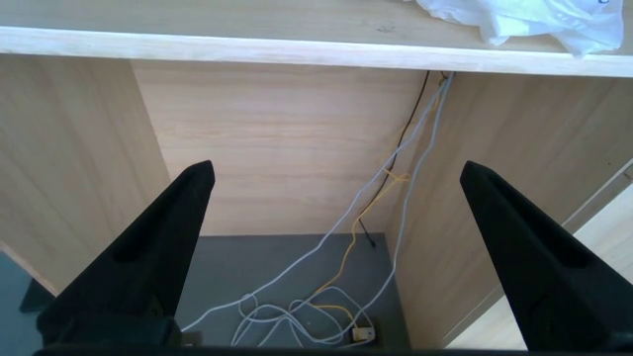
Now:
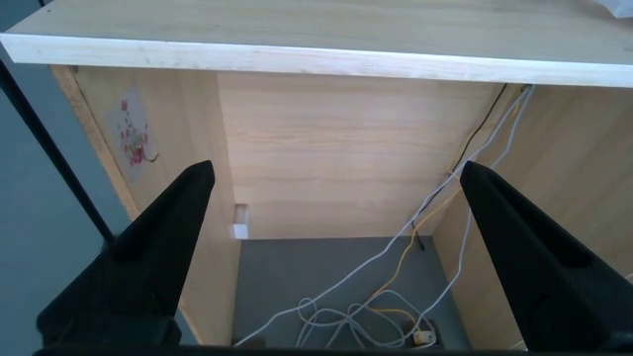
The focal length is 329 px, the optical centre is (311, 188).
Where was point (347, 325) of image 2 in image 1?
[286, 321]
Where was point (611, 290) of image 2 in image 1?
on the gripper
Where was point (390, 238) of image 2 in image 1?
[341, 235]
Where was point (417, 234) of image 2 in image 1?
[366, 231]
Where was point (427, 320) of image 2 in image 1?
[368, 317]
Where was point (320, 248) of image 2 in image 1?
[269, 244]
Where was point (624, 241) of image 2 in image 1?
hidden
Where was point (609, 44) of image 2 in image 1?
[358, 24]
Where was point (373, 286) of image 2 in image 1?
[317, 282]
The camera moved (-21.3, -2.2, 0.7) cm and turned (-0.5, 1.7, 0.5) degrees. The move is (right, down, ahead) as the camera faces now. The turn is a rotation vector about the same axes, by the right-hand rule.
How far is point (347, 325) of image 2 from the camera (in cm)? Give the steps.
Same point in image 1: (286, 321)
Lens distortion: small
With the camera's turn undone = (286, 321) rotated by (0.5, -1.7, -0.5) degrees = (277, 318)
Disparity in x = 277 - 347 = -70 px
Pixels from centre = 277 - 311 = -34 px
Depth = (focal length * move right - pixels from centre * move ahead) / disparity = (329 * (-21.3) - (-34) * 0.7) / (-70) = (-7007.7 - (-23.8)) / (-70) = -6983.9 / (-70) = 99.8 cm
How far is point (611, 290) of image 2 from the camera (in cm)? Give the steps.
Same point in image 1: it moves with the camera, so can't triangulate
Depth: about 7.6 cm
